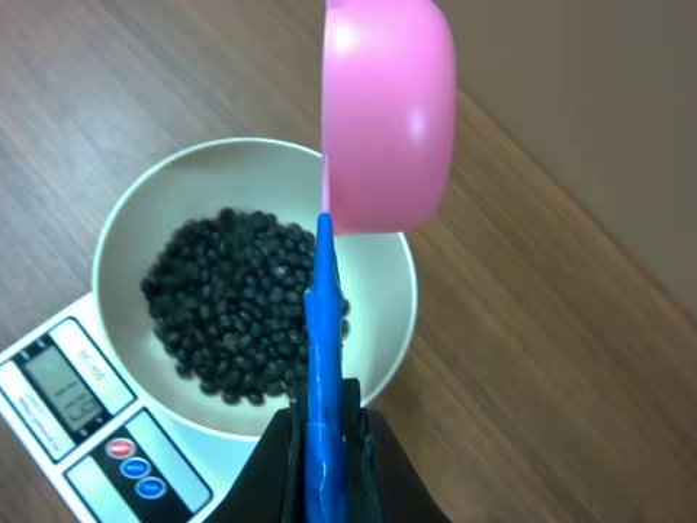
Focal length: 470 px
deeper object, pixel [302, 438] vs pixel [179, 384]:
pixel [179, 384]
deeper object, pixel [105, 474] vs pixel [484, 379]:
pixel [484, 379]
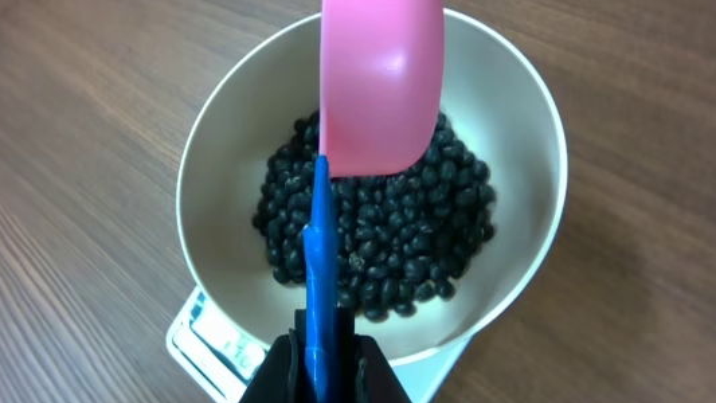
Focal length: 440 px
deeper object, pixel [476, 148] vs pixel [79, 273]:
pixel [79, 273]
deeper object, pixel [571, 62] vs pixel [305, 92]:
pixel [571, 62]
